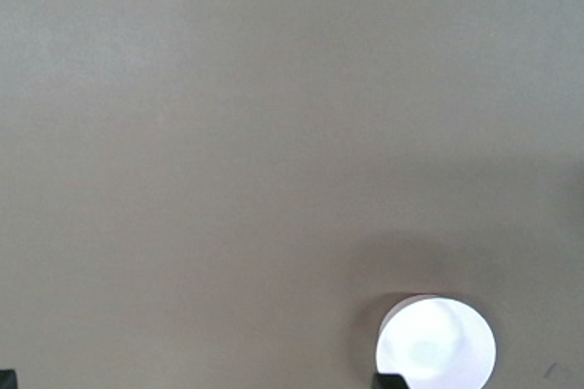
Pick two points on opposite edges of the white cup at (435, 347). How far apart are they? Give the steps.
Physical size ≈ 12.6 cm
Edges: (391, 312), (482, 386)
Apparent size = √((482 − 391)² + (386 − 312)²) = 117 px
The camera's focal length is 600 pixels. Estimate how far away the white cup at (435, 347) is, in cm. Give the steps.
Distance = focal length × physical size ÷ apparent size = 600 × 12.6 ÷ 117 = 64.6 cm
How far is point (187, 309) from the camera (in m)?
0.653
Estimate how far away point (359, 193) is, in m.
0.623
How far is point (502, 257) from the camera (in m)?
0.626
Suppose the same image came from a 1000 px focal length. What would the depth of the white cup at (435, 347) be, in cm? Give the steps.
Distance = focal length × physical size ÷ apparent size = 1000 × 12.6 ÷ 117 = 107.7 cm
